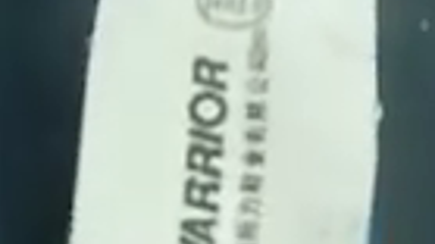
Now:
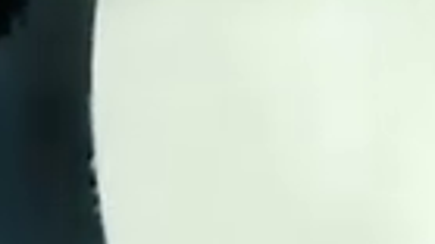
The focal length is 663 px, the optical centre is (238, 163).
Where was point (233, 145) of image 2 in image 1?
out of view
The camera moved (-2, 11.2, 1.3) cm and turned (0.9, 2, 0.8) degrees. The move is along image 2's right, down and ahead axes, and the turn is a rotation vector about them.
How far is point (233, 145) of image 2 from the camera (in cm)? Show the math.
Match in image 1: out of view, so can't triangulate
Depth by eye ≈ 13.0 cm
